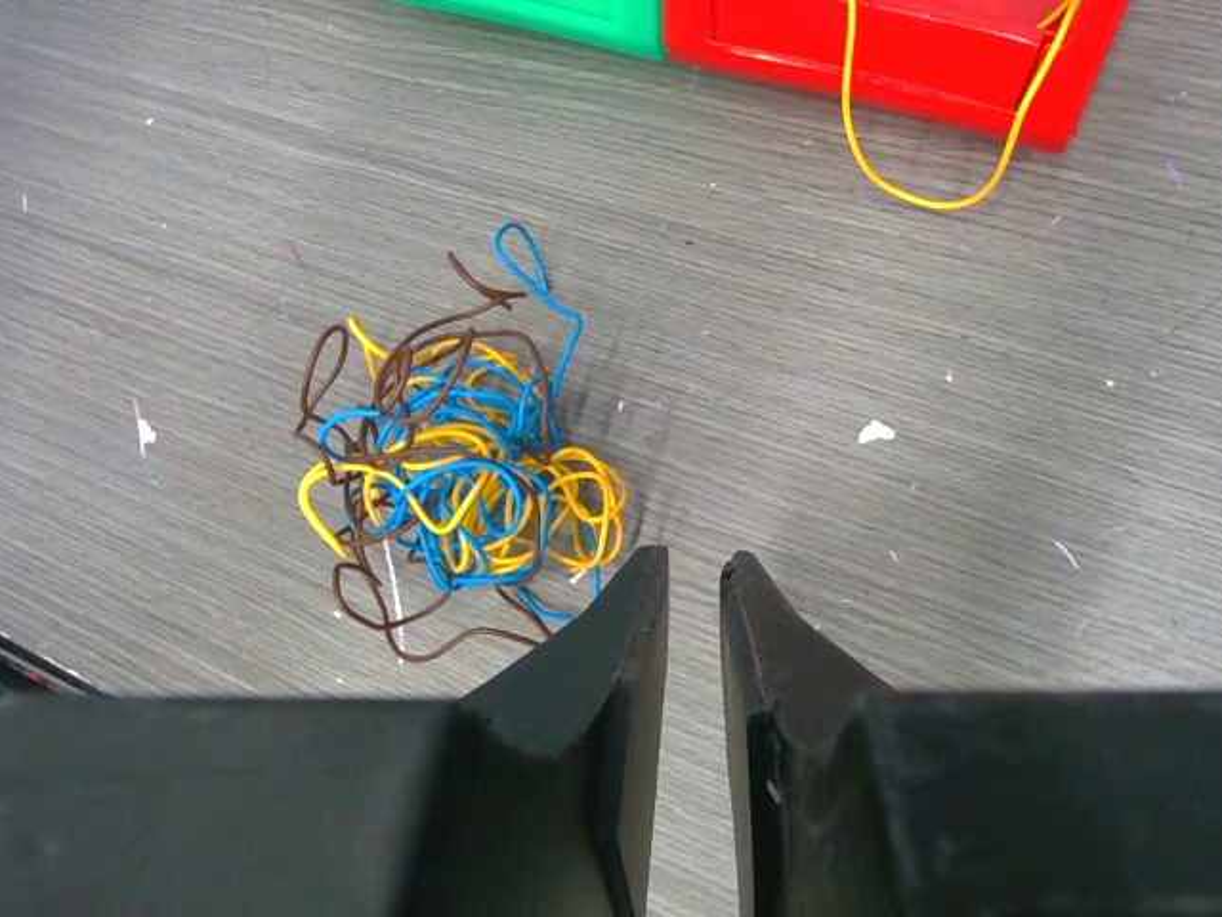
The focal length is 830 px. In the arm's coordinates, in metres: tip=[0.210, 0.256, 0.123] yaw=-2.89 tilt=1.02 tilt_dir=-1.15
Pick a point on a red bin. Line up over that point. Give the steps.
Red bin: pixel (949, 52)
Where the gripper would land: (789, 569)
Error right in the image ≈ 0.052 m
Error up in the image ≈ 0.134 m
Image right, in the arm's axes = (cos(yaw), sin(yaw)) = (cos(-2.89), sin(-2.89)) = (-0.969, -0.249)
Image up, in the arm's axes = (-sin(yaw), cos(yaw)) = (0.249, -0.969)
Move = error right × image right + error up × image up = 0.052 × (-0.969, -0.249) + 0.134 × (0.249, -0.969) = (-0.017, -0.143) m
New position = tip + move = (0.210, 0.256) + (-0.017, -0.143) = (0.193, 0.113) m
Distance to move = √((-0.017)² + (-0.143)²) = 0.144 m
Lined up already (within 0.02 m)? 0.144 ≥ 0.02, so no
